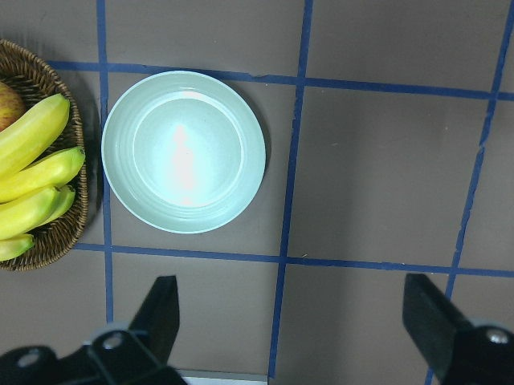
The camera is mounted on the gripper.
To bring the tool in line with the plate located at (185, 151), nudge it left.
